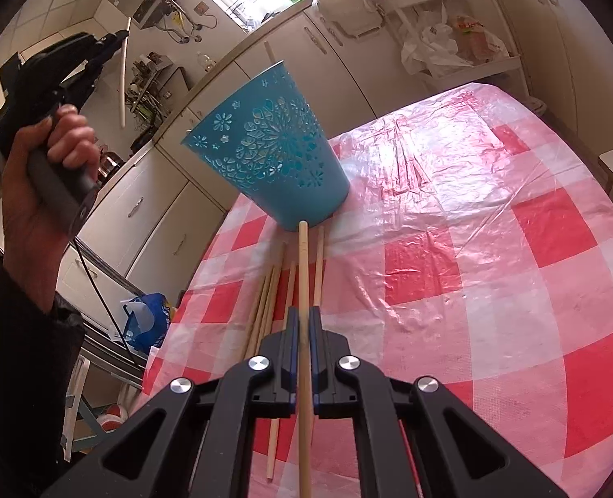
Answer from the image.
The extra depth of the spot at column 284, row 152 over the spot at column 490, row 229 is 7.0 centimetres.
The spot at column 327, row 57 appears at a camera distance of 75.9 centimetres.
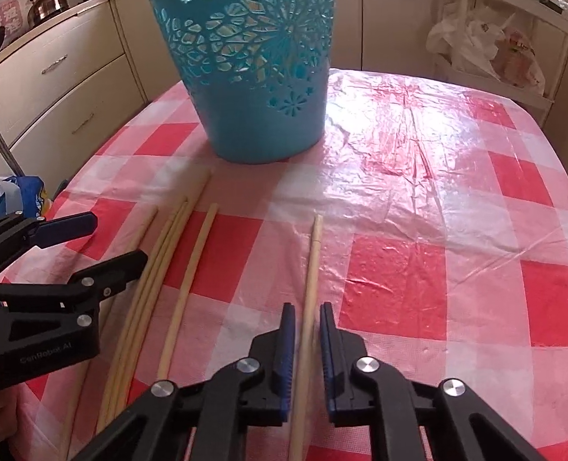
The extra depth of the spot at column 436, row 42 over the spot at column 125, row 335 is 40.4 centimetres.
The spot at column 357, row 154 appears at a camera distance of 19.7 centimetres.
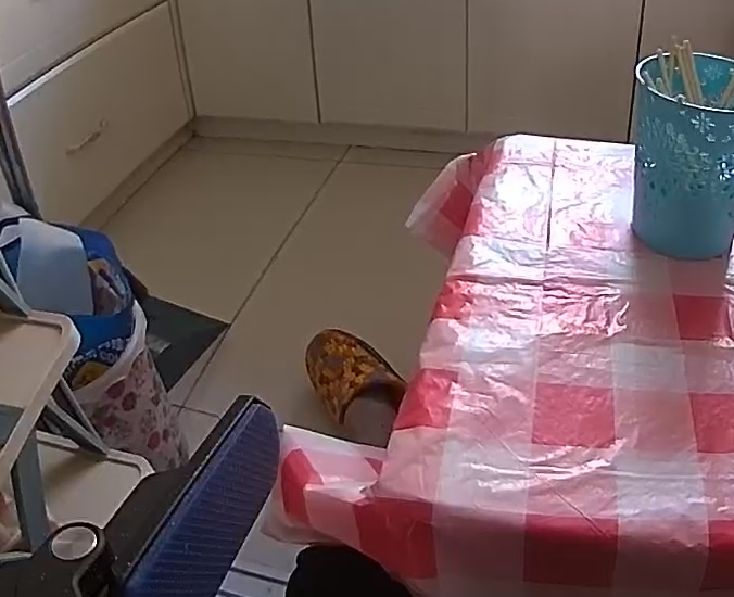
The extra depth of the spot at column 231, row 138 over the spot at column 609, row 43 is 47.4 centimetres.
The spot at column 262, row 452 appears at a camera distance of 11.7 centimetres.
